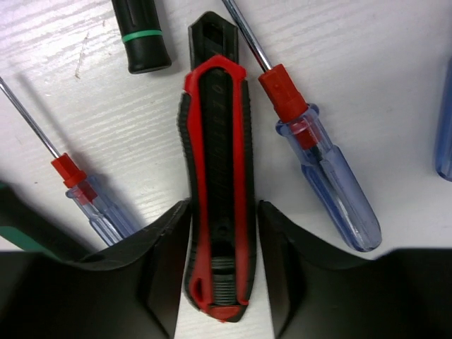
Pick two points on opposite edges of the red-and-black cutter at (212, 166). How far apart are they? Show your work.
Physical span ~ 2.9 cm
Opposite edges: (187, 168), (252, 165)
Span in the image = sqrt((252 - 187)**2 + (168 - 165)**2) = 65 px
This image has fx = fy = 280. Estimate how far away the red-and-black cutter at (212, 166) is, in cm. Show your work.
Depth = focal length * physical span / span in the image = 280 * 2.9 / 65 = 12.5 cm
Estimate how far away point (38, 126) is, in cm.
13.5
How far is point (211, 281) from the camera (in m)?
0.139
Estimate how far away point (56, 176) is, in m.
0.144
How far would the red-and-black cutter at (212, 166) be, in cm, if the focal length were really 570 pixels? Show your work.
Depth = focal length * physical span / span in the image = 570 * 2.9 / 65 = 25.4 cm
